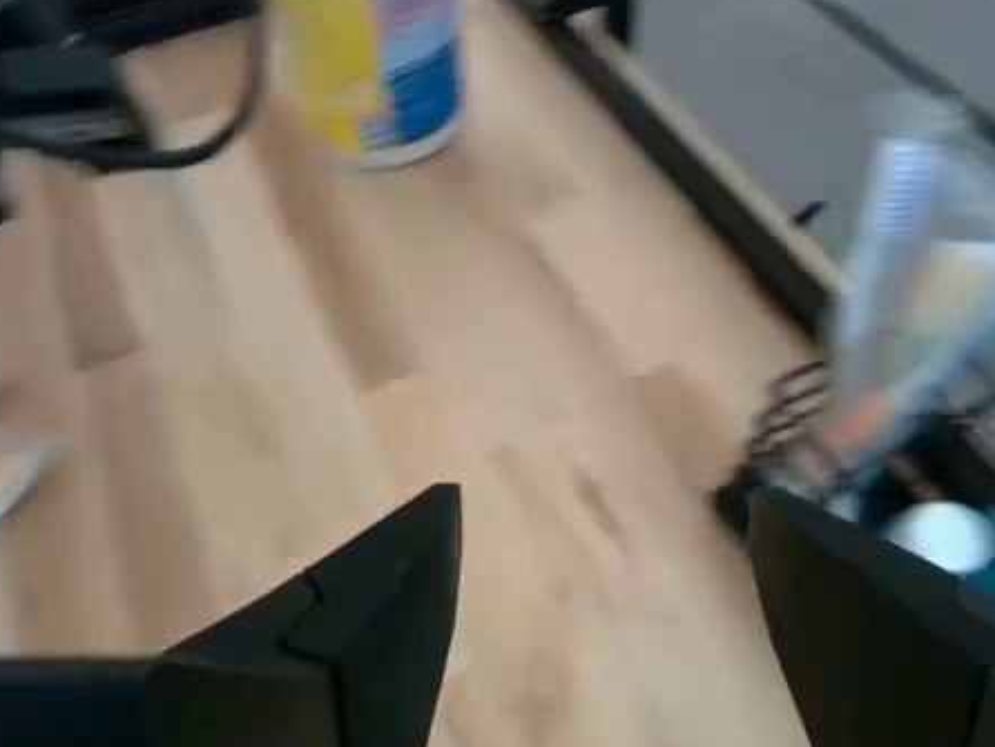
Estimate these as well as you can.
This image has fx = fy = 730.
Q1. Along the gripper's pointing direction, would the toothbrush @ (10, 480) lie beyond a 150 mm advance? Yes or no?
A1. yes

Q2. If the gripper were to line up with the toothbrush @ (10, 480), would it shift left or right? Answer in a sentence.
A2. Relative to my fingers, the toothbrush @ (10, 480) is on my left.

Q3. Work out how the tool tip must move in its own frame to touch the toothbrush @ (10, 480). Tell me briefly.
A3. It's 267 mm left, 108 mm down and 214 mm forward.

